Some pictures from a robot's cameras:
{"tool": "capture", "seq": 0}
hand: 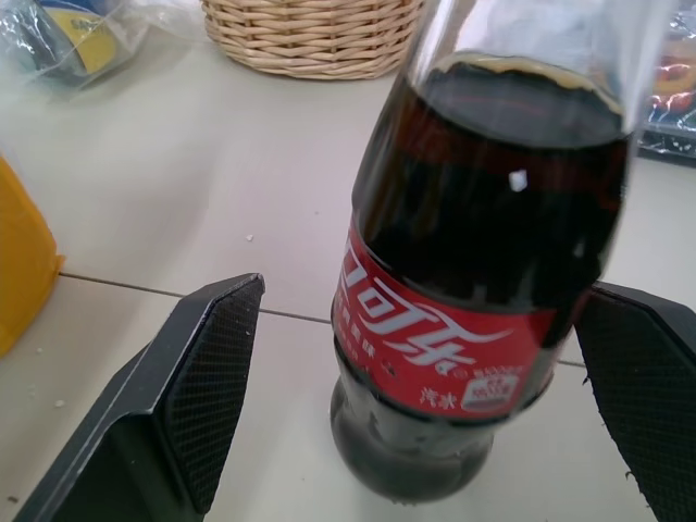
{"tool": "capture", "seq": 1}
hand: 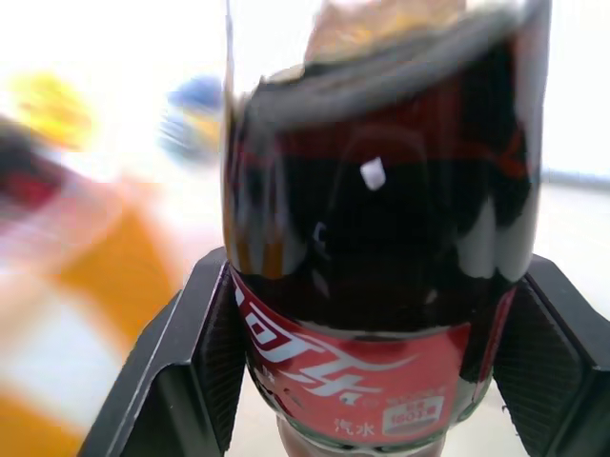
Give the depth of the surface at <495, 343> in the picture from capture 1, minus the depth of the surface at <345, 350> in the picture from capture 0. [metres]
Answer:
-0.031 m.
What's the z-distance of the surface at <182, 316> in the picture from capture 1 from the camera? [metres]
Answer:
0.062 m.
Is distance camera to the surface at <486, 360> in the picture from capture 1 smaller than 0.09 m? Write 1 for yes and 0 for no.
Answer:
1
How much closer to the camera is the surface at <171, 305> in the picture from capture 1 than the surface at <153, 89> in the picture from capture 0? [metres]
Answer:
0.261 m.
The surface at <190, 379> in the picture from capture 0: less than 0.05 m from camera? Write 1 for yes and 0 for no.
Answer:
0
